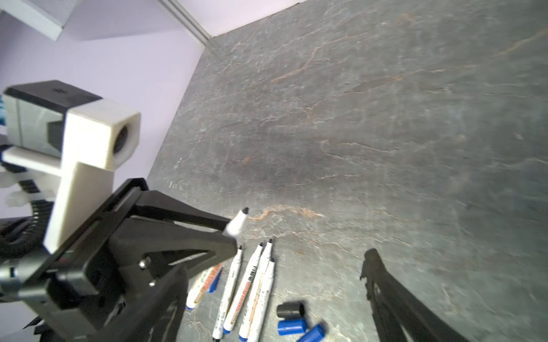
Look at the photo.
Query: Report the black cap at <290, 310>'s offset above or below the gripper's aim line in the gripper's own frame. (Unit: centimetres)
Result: 16.3 centimetres down.
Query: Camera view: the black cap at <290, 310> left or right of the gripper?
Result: Right.
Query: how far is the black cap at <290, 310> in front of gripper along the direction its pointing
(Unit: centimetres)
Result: About 7.1 centimetres.
